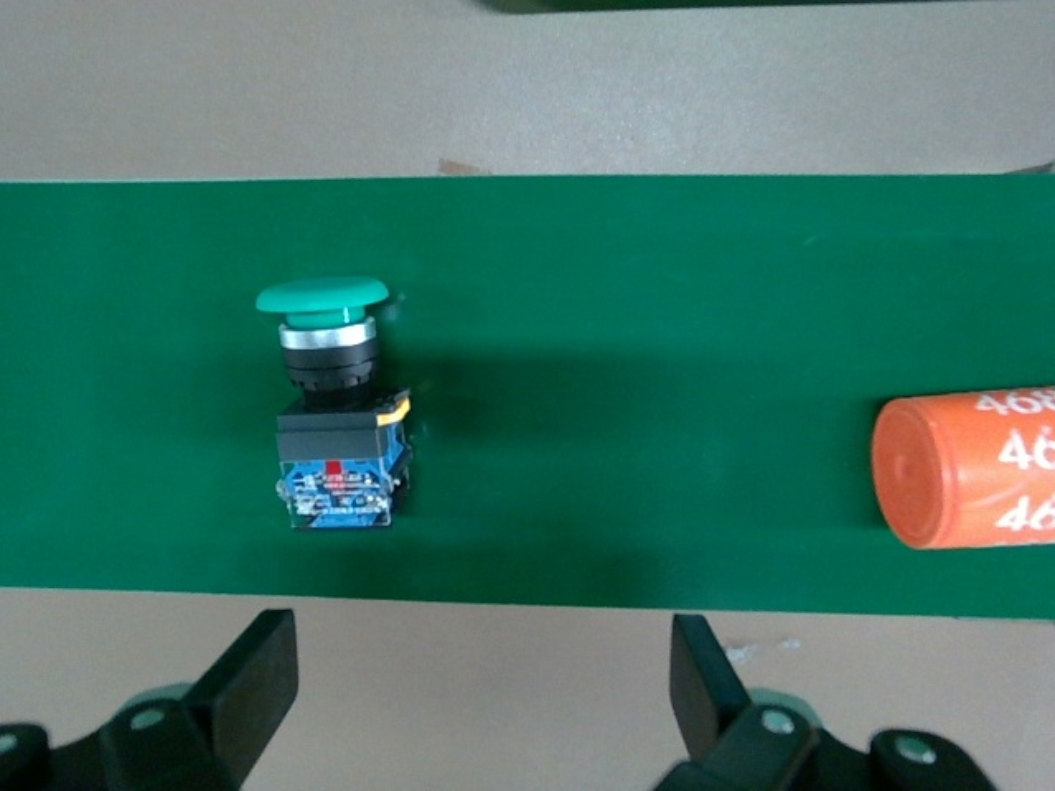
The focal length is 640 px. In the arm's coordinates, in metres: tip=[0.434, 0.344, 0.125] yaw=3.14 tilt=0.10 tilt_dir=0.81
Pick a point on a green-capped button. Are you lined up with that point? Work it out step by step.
Green-capped button: pixel (320, 304)
Spot straight below the gripper: (512, 532)
Offset right in the picture ≈ -0.054 m
Offset up in the picture ≈ 0.082 m
Picture right, in the arm's axes = (cos(yaw), sin(yaw)) = (cos(3.14), sin(3.14)) = (-1.000, 0.002)
Picture up, in the arm's axes = (-sin(yaw), cos(yaw)) = (-0.002, -1.000)
Move = offset right × picture right + offset up × picture up = -0.054 × (-1.000, 0.002) + 0.082 × (-0.002, -1.000) = (0.054, -0.082) m
New position = tip + move = (0.434, 0.344) + (0.054, -0.082) = (0.488, 0.262) m
Length of the move = √(0.054² + (-0.082)²) = 0.098 m
Lined up (within 0.02 m)? 0.098 ≥ 0.02, so no
